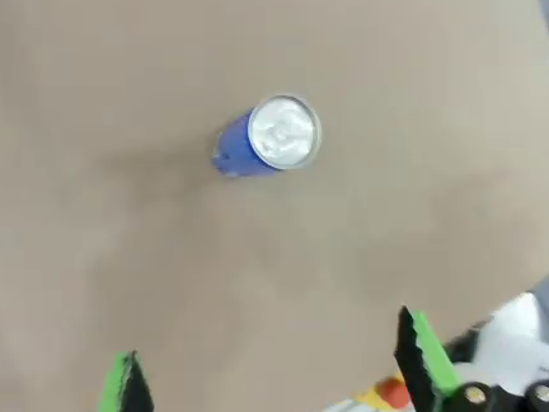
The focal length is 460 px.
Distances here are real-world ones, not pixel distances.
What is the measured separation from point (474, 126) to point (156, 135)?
0.375 meters

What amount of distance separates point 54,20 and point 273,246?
30.2 centimetres

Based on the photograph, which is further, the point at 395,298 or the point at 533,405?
the point at 395,298

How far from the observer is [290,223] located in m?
0.446

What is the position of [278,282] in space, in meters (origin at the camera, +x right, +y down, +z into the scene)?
(0.005, 0.075, 0.442)

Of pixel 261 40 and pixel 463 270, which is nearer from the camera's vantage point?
pixel 261 40

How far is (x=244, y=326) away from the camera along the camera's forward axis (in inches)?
17.01

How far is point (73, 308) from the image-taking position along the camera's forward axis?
1.246 ft

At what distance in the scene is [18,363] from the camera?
14.25 inches

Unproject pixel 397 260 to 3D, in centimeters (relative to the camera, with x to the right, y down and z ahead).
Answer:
(13.4, 5.8, 48.7)

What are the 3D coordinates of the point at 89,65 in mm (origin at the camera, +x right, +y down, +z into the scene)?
(-167, -129, 383)

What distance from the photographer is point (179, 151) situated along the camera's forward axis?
41.1cm

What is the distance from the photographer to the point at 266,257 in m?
0.438

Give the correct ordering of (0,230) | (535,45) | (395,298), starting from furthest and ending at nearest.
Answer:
(535,45), (395,298), (0,230)

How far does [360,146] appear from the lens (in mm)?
471

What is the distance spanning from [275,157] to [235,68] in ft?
0.535

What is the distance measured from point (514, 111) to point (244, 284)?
0.421m

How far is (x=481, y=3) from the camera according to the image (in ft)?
1.759

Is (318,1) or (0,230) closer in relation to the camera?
(0,230)

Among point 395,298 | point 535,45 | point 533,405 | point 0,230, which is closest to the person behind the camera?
point 533,405

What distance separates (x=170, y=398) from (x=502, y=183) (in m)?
0.466

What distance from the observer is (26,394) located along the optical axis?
1.192 feet

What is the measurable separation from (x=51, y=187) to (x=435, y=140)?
0.407 metres
